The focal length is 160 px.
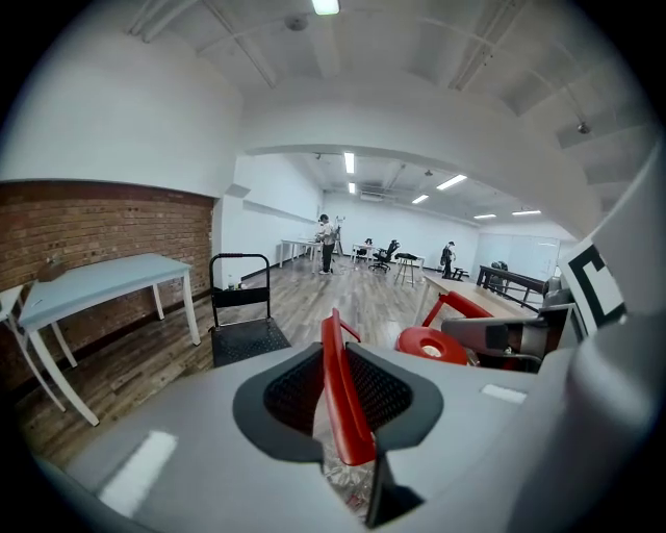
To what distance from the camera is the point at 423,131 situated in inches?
51.86

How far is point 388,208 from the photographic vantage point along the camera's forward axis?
19.341 feet

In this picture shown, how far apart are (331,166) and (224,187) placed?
3.74 metres

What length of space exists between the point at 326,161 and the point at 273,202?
2.34m

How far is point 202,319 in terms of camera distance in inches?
55.22

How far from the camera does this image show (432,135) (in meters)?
1.31

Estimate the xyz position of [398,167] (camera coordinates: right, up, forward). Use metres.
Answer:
(1.948, 2.901, 3.952)

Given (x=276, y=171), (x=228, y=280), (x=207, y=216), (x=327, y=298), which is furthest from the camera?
(x=276, y=171)

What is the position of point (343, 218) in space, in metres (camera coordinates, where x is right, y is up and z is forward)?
(0.505, 1.964, 6.268)

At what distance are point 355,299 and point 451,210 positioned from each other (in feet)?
19.83

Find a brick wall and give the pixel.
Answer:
(93, 224)

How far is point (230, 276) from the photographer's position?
6.585 ft

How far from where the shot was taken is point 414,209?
5.72m

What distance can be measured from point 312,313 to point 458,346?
1.98 meters

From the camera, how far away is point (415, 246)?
19.543 ft

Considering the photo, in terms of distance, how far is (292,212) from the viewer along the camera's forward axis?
162.72 inches

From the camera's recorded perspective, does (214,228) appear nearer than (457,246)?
Yes

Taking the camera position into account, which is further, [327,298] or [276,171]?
[276,171]
